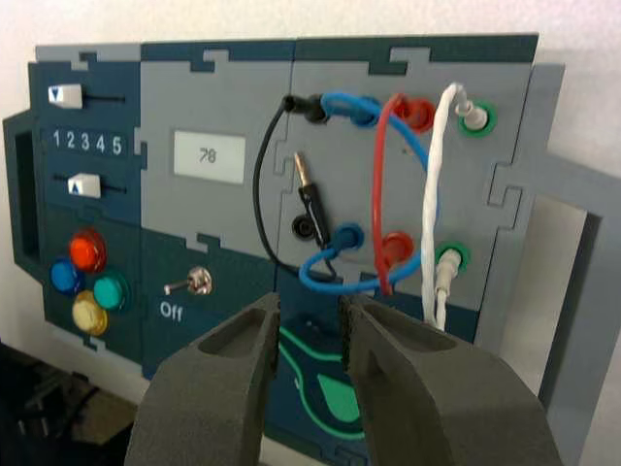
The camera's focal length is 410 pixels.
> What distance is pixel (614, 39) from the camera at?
Pixel (614, 39) sits about 21.2 cm away.
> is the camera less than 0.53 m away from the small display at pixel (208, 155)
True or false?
True.
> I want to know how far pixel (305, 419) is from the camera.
Estimated at 22.8 cm.
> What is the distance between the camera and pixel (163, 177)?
Looks like 23.8 cm.
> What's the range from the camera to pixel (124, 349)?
Depth: 28.2 cm.
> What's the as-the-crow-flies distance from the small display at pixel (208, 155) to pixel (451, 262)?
~13.6 cm
